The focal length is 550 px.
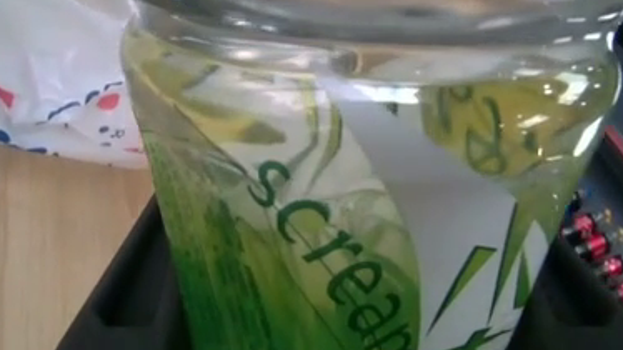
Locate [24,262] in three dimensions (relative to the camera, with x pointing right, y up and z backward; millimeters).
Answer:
(-125, -38, -230)

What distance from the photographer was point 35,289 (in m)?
0.228

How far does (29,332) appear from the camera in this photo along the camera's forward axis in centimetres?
21.3

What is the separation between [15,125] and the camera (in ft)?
0.718

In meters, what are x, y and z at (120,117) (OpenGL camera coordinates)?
(-0.095, 0.028, -0.266)

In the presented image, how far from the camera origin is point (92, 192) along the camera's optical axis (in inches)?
11.66

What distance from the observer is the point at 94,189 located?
299mm

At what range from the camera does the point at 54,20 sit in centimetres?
24.6

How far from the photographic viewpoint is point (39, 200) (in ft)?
0.844

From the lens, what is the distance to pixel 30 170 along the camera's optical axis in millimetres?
262

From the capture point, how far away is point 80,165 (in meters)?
0.299

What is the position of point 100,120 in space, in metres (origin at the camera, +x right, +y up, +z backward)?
(-0.102, 0.026, -0.258)
